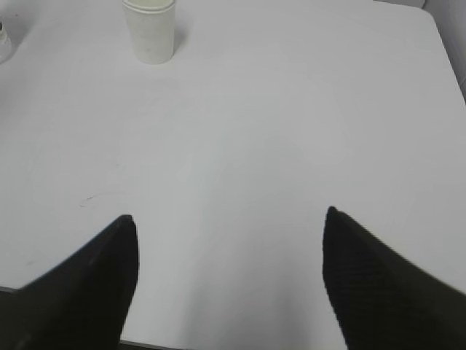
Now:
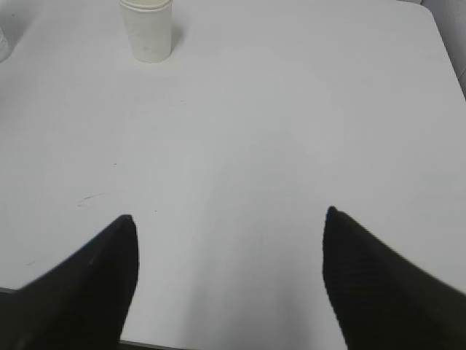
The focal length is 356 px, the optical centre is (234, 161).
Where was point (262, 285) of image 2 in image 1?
[262, 286]
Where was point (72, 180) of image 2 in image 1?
[74, 180]
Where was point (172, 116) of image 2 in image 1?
[174, 117]
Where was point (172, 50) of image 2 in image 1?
[174, 52]
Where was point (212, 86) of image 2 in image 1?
[214, 88]
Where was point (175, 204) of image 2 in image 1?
[176, 205]
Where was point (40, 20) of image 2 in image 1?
[44, 21]
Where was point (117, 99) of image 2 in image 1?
[119, 100]
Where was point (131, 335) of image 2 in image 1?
[131, 335]
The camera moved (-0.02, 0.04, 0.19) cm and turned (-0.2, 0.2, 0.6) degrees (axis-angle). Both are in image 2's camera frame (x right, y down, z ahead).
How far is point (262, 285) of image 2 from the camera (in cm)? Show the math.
Same point in image 1: (262, 286)
Lens distortion: small
With the camera's turn undone = (262, 286) rotated by (0.2, -0.2, -0.6) degrees = (262, 284)
Parallax in y = 284 - 285 = -1 px, too small to triangulate
Depth ≈ 32.4 cm
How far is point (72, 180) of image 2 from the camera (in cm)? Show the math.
Same point in image 1: (74, 180)
Lens distortion: small
With the camera's turn undone = (74, 180) rotated by (0.2, -0.2, -0.6) degrees = (73, 180)
Parallax in x = 73 - 72 = 1 px, too small to triangulate
Depth ≈ 37.3 cm
